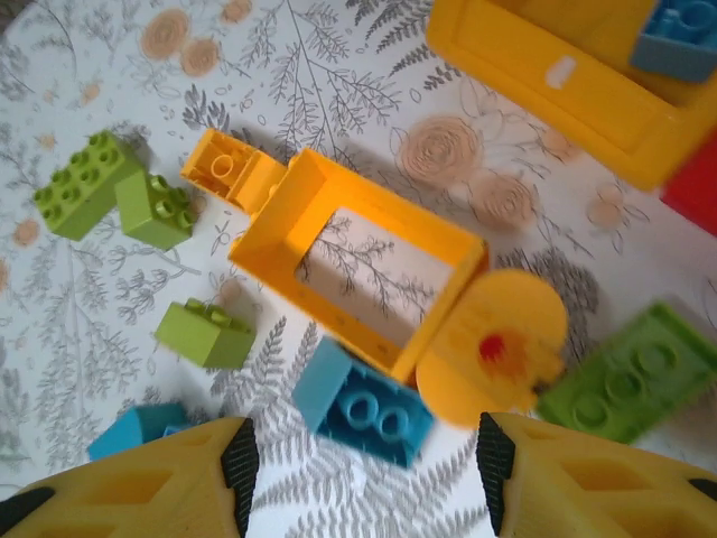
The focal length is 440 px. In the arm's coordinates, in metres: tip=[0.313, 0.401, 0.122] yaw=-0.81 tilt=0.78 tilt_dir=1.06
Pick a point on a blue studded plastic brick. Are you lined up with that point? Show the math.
Blue studded plastic brick: pixel (364, 409)
Where the gripper would land, going straight down: (431, 418)
Gap right in the image ~ -0.025 m
Gap up in the image ~ 0.004 m
Image right, in the arm's axes = (cos(yaw), sin(yaw)) = (cos(-0.81), sin(-0.81)) = (0.689, -0.724)
Image up, in the arm's axes = (-sin(yaw), cos(yaw)) = (0.724, 0.689)
Move = gap right * image right + gap up * image up = -0.025 * (0.689, -0.724) + 0.004 * (0.724, 0.689) = (-0.014, 0.021) m
Goal = tip + move = (0.313, 0.401) + (-0.014, 0.021) = (0.299, 0.422) m
Distance to move = sqrt((-0.014)**2 + 0.021**2) = 0.025 m
Lined up (within 0.02 m)? 0.025 >= 0.02, so no
